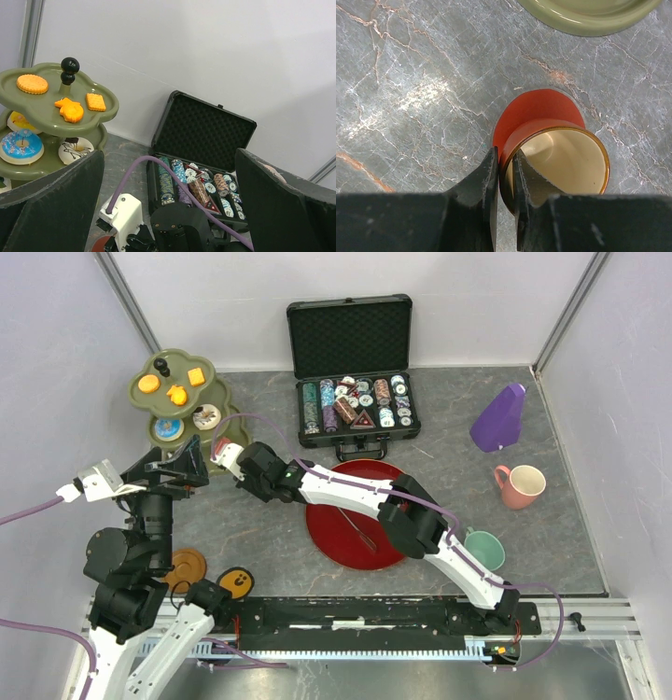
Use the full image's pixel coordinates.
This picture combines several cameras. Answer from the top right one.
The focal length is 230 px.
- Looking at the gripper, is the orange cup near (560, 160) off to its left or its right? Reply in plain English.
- Right for the orange cup near (560, 160).
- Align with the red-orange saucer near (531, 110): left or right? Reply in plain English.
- From what I can see, right.
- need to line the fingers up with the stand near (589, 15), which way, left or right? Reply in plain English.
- That's right.
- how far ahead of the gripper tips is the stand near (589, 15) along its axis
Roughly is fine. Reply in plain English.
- Roughly 10 centimetres ahead of the tips.
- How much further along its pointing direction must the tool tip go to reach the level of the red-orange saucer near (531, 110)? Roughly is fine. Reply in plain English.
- 5 centimetres forward.
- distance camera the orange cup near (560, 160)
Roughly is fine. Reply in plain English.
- 16 centimetres from the camera.
